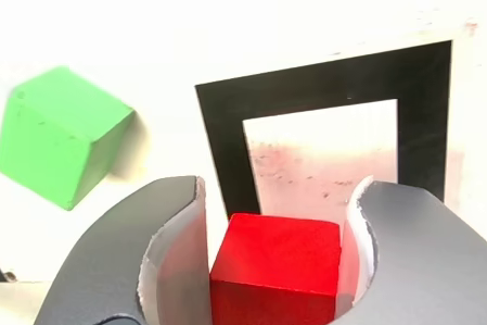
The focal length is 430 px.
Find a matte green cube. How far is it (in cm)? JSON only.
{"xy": [64, 126], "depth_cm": 16.3}
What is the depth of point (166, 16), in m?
0.169
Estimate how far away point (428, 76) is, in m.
0.156
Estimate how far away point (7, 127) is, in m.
0.169
